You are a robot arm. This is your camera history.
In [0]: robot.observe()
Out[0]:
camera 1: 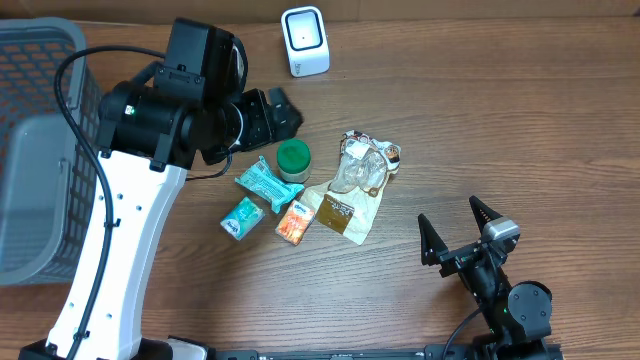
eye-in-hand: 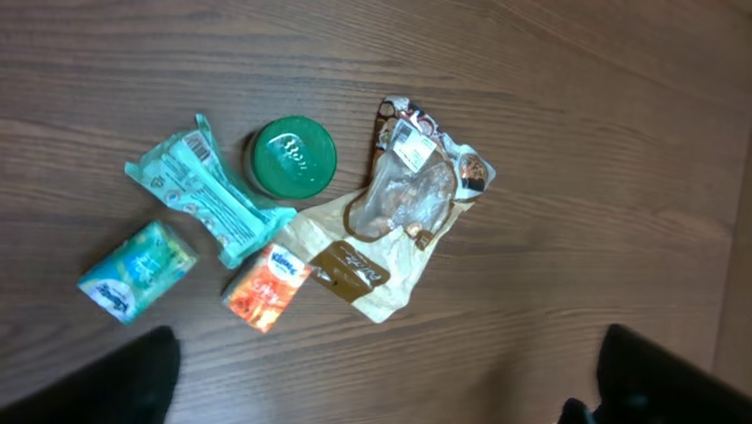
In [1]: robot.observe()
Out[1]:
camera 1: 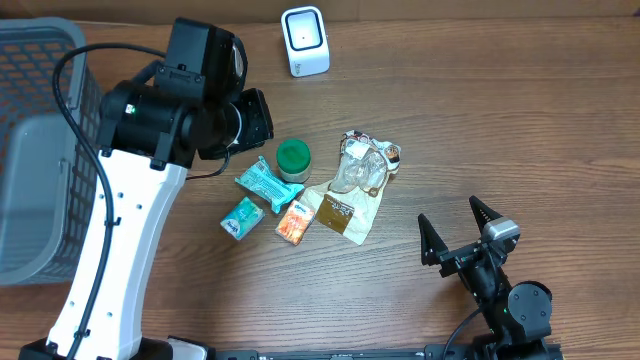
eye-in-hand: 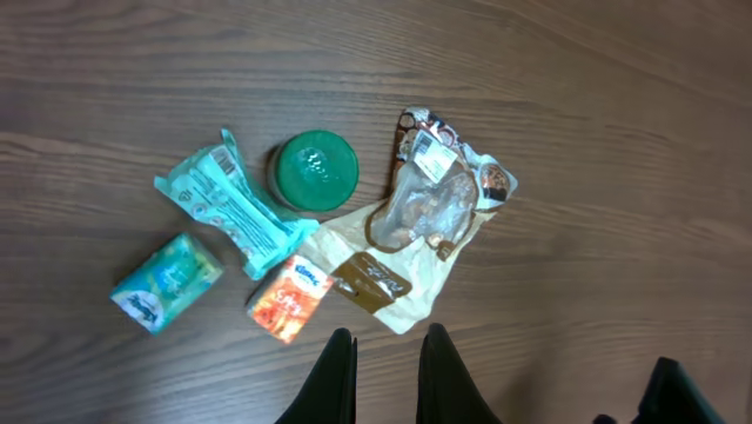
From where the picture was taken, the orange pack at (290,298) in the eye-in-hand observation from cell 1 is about 357 millimetres away.
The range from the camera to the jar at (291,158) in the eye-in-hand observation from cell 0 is 297 millimetres.
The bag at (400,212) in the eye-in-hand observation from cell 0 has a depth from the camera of 402 millimetres.
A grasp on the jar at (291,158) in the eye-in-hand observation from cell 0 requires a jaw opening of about 66 millimetres.
